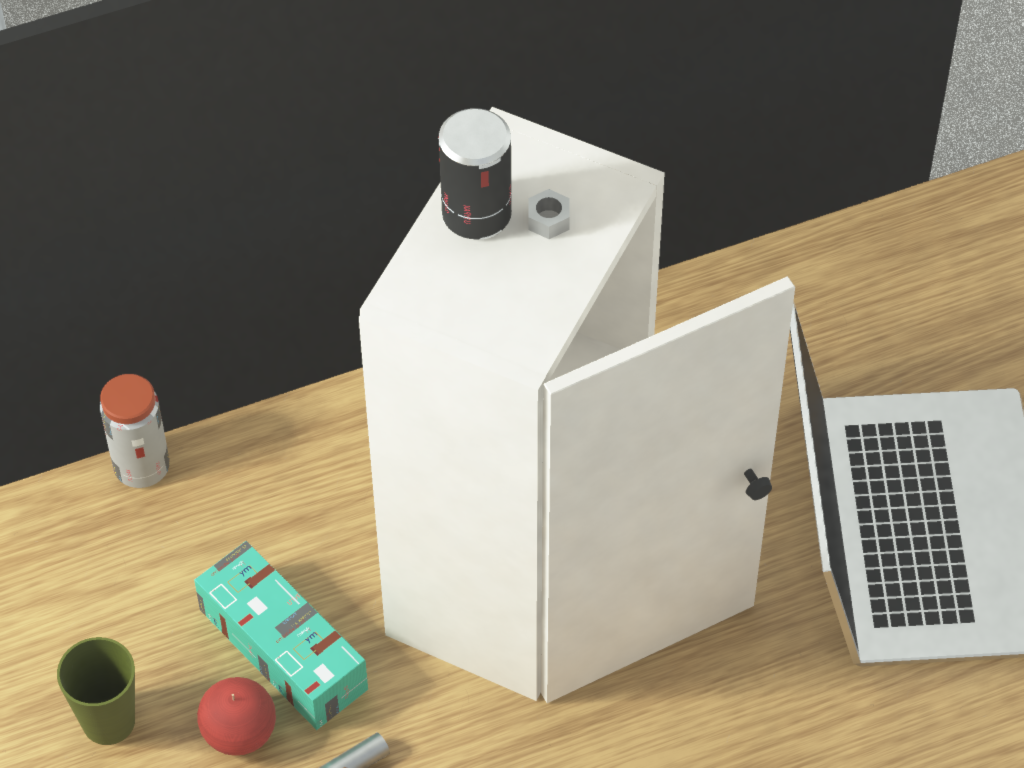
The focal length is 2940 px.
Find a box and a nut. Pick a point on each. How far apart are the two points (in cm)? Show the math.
Box: pixel (281, 635), depth ≈ 314.9 cm
Nut: pixel (551, 204), depth ≈ 278.0 cm
Gap in the image plane ≈ 52.2 cm
Depth gap = 314.9 - 278.0 = 36.9 cm
Total distance = √(gap in the image plane² + depth gap²) = √(52.2² + 36.9²) = 63.9 cm
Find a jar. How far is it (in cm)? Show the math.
Location: (134, 431)
Opposite edges: (106, 436), (162, 425)
Span in the image = √((162 - 106)² + (436 - 425)²) = 57 px
Physical span ≈ 6.2 cm
Distance from the camera = focal length × physical span / span in the image = 2940 × 6.2 / 57 = 319.8 cm
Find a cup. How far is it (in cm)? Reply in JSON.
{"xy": [100, 688], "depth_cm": 316.4}
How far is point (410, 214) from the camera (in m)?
3.67
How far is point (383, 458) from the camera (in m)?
2.91
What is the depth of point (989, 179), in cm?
357.1
